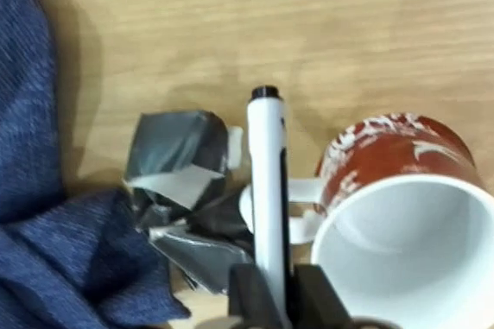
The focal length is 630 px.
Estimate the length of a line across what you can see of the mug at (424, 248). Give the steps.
Real size: about 12.6 cm
Opposite edges: (333, 140), (490, 327)
Apparent size = sqrt((490 - 333)^2 + (327 - 140)^2) = 244 px
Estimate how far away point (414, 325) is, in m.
0.32
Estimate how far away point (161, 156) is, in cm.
33.1
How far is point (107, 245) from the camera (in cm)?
41.0
